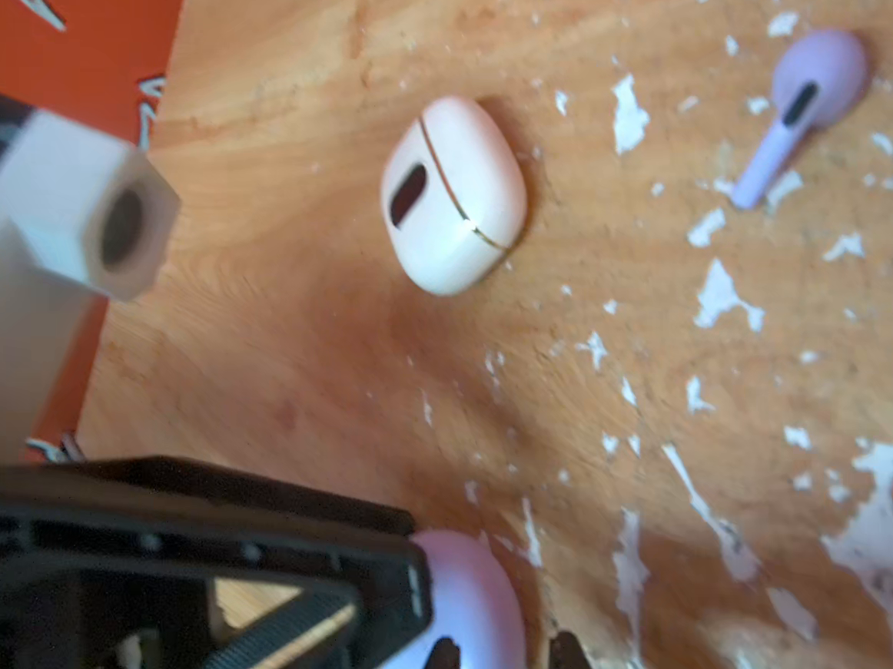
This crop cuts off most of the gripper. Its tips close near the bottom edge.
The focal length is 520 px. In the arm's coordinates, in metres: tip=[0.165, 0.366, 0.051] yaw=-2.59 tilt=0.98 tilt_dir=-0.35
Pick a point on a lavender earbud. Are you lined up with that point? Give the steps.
Lavender earbud: pixel (822, 64)
Where the gripper would land if lowered vertically: (598, 626)
Error right in the image ≈ 0.061 m
Error up in the image ≈ 0.099 m
Image right, in the arm's axes = (cos(yaw), sin(yaw)) = (cos(-2.59), sin(-2.59)) = (-0.852, -0.524)
Image up, in the arm's axes = (-sin(yaw), cos(yaw)) = (0.524, -0.852)
Move = error right × image right + error up × image up = 0.061 × (-0.852, -0.524) + 0.099 × (0.524, -0.852) = (0.000, -0.116) m
New position = tip + move = (0.165, 0.366) + (0.000, -0.116) = (0.165, 0.250) m
Distance to move = √(0.000² + (-0.116)²) = 0.116 m
Lined up (within 0.02 m)? 0.116 ≥ 0.02, so no
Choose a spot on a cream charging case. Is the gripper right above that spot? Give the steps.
Cream charging case: pixel (453, 196)
Where the gripper would land if lowered vertically: (598, 626)
Error right in the image ≈ -0.024 m
Error up in the image ≈ 0.102 m
Image right, in the arm's axes = (cos(yaw), sin(yaw)) = (cos(-2.59), sin(-2.59)) = (-0.852, -0.524)
Image up, in the arm's axes = (-sin(yaw), cos(yaw)) = (0.524, -0.852)
Move = error right × image right + error up × image up = -0.024 × (-0.852, -0.524) + 0.102 × (0.524, -0.852) = (0.074, -0.074) m
New position = tip + move = (0.165, 0.366) + (0.074, -0.074) = (0.239, 0.292) m
Distance to move = √(0.074² + (-0.074)²) = 0.105 m
Lined up (within 0.02 m)? 0.105 ≥ 0.02, so no
